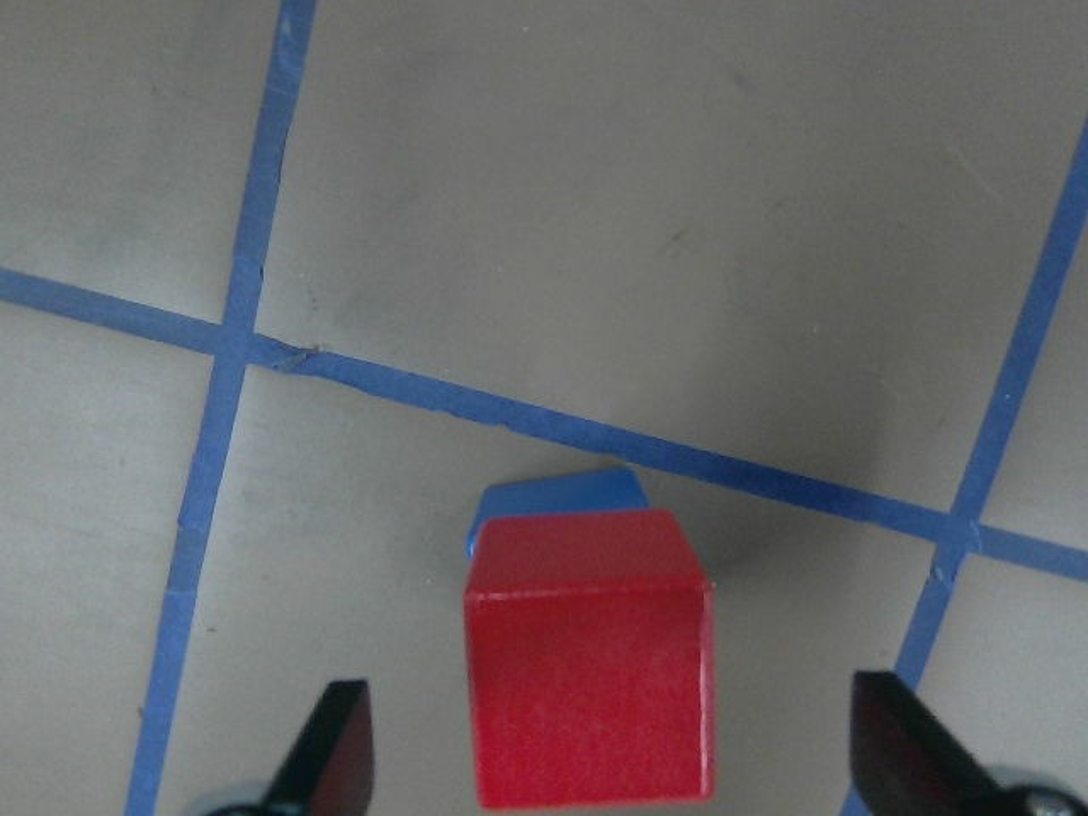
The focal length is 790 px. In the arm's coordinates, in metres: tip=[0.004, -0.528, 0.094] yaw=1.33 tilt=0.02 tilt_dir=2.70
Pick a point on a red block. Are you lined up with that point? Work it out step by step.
Red block: pixel (587, 604)
Going straight down, the gripper lands at: (605, 692)
Offset right in the image ~ -0.004 m
Offset up in the image ~ 0.020 m
Image right, in the arm's axes = (cos(yaw), sin(yaw)) = (cos(1.33), sin(1.33)) = (0.238, 0.971)
Image up, in the arm's axes = (-sin(yaw), cos(yaw)) = (-0.971, 0.238)
Move = offset right * image right + offset up * image up = -0.004 * (0.238, 0.971) + 0.020 * (-0.971, 0.238) = (-0.020, 0.001) m
New position = tip + move = (0.004, -0.528) + (-0.020, 0.001) = (-0.016, -0.527) m
Distance to move = sqrt((-0.020)**2 + 0.001**2) = 0.02002 m
Lined up (within 0.02 m)? 0.02002 >= 0.02, so no
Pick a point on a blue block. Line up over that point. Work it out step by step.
Blue block: pixel (595, 492)
Going straight down, the gripper lands at: (605, 692)
Offset right in the image ~ 0.003 m
Offset up in the image ~ 0.026 m
Image right, in the arm's axes = (cos(yaw), sin(yaw)) = (cos(1.33), sin(1.33)) = (0.238, 0.971)
Image up, in the arm's axes = (-sin(yaw), cos(yaw)) = (-0.971, 0.238)
Move = offset right * image right + offset up * image up = 0.003 * (0.238, 0.971) + 0.026 * (-0.971, 0.238) = (-0.025, 0.009) m
New position = tip + move = (0.004, -0.528) + (-0.025, 0.009) = (-0.021, -0.519) m
Distance to move = sqrt((-0.025)**2 + 0.009**2) = 0.027 m
Lined up before moving (within 0.02 m)? 0.027 >= 0.02, so no
